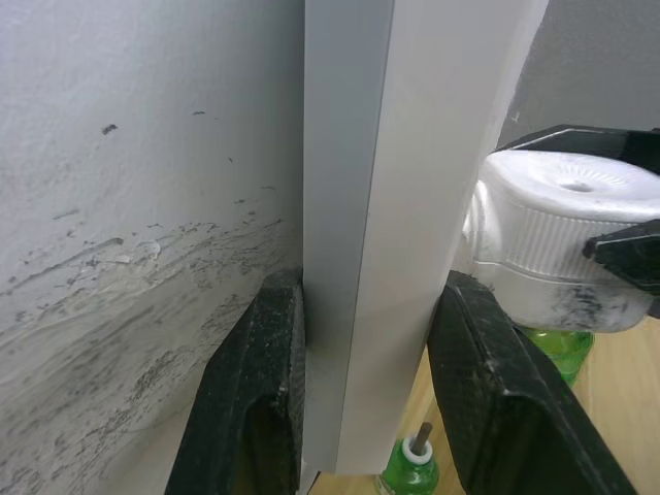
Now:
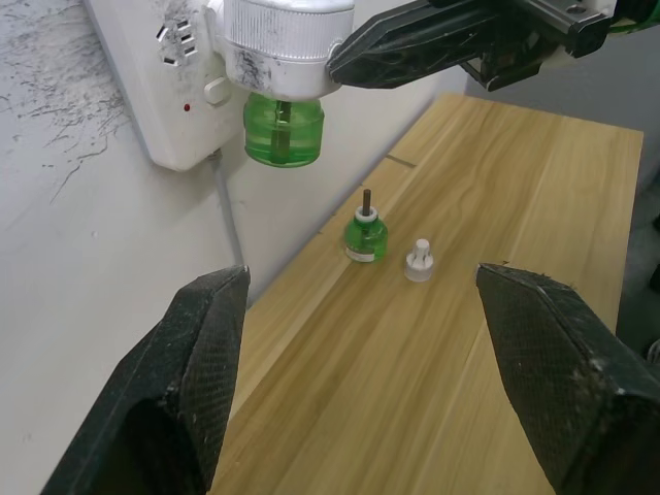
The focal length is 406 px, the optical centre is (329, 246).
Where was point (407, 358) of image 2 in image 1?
out of view
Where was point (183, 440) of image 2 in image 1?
on the gripper
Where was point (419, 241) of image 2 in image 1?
hidden
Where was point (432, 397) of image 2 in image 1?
out of view
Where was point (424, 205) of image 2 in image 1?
hidden
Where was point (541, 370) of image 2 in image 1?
on the gripper
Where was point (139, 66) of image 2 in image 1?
hidden
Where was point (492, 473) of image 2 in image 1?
out of view
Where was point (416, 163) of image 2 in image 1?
hidden
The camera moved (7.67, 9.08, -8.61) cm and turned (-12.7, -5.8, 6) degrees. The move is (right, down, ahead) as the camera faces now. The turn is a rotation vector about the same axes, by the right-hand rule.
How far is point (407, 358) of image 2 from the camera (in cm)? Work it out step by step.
In image 1: out of view, so can't triangulate
Depth by eye ≈ 34.2 cm
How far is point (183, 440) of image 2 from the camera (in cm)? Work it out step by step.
In image 1: it moves with the camera, so can't triangulate
Depth by eye ≈ 6.1 cm
